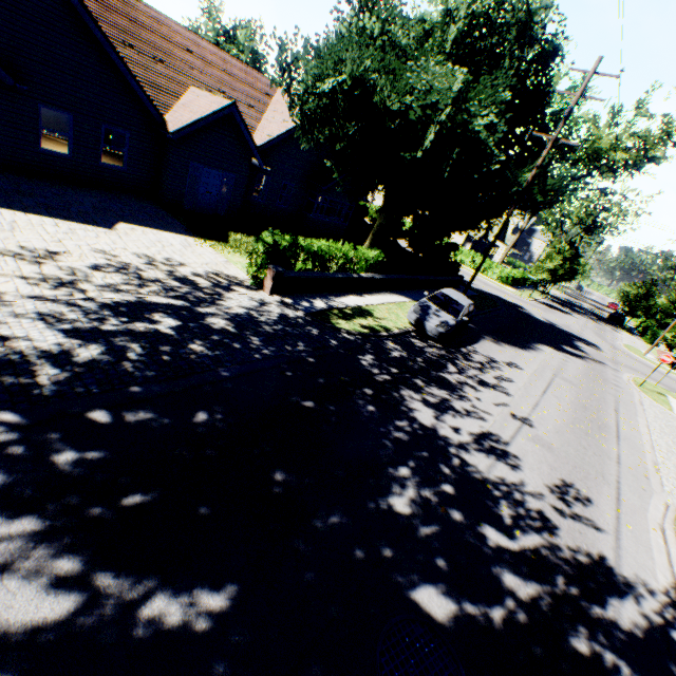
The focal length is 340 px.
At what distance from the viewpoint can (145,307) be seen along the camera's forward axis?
8203 millimetres

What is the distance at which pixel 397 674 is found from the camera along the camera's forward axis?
12.6ft

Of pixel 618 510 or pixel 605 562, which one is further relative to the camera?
pixel 618 510

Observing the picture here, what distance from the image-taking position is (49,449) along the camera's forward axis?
4508 millimetres

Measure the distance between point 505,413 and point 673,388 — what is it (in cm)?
2322

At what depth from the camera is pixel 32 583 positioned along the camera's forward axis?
3348mm

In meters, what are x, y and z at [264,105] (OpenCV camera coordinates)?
(-4.63, -14.67, 21.30)

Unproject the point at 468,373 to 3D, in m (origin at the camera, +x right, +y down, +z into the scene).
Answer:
(4.75, 1.29, 12.31)

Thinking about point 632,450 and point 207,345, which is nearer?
point 207,345

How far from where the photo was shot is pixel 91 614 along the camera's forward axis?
131 inches

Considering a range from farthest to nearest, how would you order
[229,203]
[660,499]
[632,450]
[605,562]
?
[229,203] > [632,450] > [660,499] > [605,562]

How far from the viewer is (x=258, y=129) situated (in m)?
19.9

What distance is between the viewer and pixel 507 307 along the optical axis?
1073 inches

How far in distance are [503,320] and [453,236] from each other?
31914 mm

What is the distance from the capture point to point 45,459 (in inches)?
172

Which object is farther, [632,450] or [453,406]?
[632,450]

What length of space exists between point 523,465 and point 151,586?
821cm

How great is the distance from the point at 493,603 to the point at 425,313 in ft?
33.1

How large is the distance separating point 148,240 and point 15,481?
9.84 meters

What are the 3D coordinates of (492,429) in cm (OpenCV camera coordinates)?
(431, 255, 942)

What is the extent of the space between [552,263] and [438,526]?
3735cm

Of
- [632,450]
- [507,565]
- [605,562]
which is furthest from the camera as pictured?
[632,450]

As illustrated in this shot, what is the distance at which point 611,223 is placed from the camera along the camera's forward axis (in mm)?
53469
